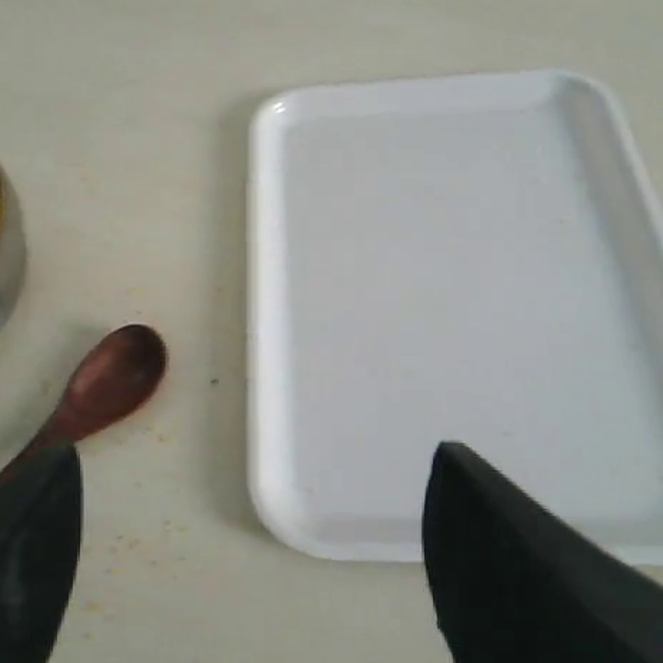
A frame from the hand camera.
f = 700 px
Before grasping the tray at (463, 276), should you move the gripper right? yes
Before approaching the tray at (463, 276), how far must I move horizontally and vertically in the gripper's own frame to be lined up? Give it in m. right by 0.102 m; down by 0.035 m
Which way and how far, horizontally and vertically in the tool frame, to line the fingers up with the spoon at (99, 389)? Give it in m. left by 0.072 m; down by 0.078 m
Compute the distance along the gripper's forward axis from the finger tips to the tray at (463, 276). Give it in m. about 0.223 m
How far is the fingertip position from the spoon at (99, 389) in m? about 0.218 m
